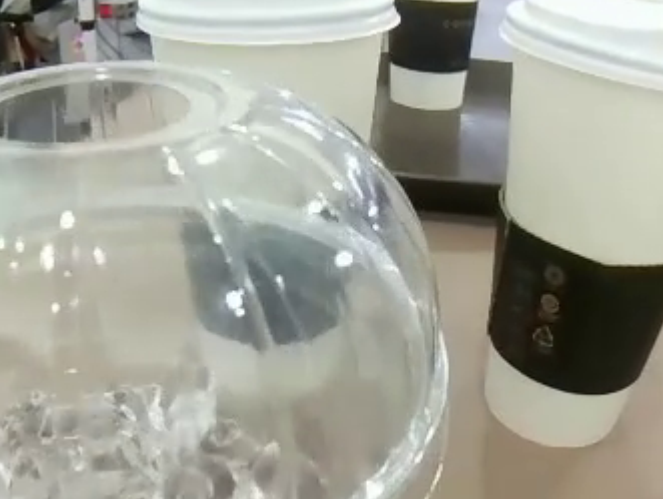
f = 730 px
Give the depth of the spot at (477,97) relative to the camera. 65.7 cm
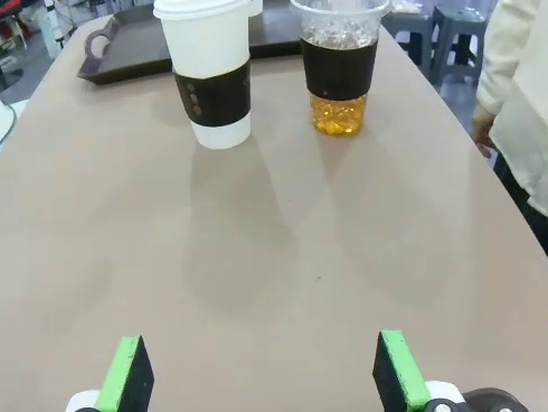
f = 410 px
Give the depth of the spot at (536,123) relative to the camera. 39.6 cm
